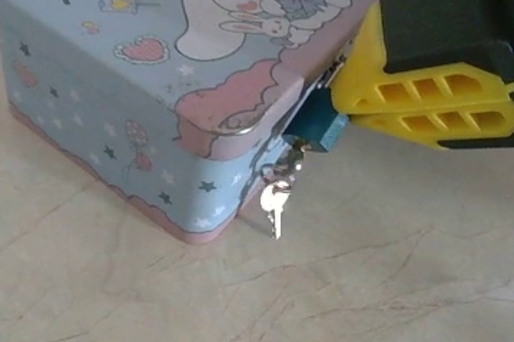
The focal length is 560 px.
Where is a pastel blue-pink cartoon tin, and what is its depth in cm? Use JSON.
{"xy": [183, 45], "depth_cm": 20.6}
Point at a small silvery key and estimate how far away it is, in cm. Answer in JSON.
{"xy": [275, 205], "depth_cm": 24.6}
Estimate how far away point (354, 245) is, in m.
0.250
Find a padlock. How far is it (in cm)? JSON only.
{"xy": [315, 123], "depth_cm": 21.3}
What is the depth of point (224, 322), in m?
0.219
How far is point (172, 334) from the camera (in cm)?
21.3
